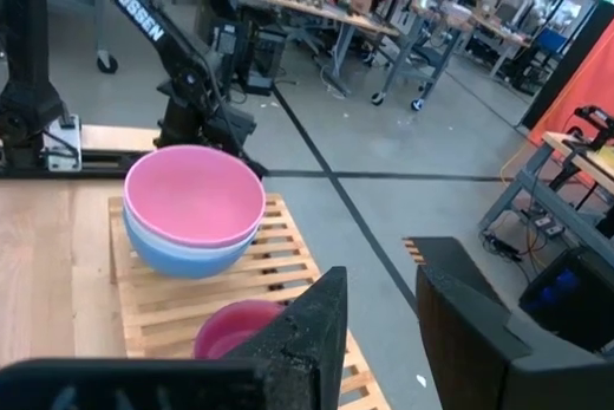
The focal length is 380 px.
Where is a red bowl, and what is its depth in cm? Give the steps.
Location: (245, 317)
Endpoints: (193, 350), (269, 301)
Span in pixels = sqrt((269 - 193)^2 + (350 - 301)^2) = 90 px
Actual span: about 8.5 cm
Depth = focal length * actual span / span in pixels = 380 * 8.5 / 90 = 35.9 cm
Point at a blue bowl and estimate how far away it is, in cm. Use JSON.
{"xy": [169, 264], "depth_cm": 40.3}
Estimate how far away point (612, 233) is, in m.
2.362
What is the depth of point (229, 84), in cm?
299.4
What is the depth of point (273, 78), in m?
3.257
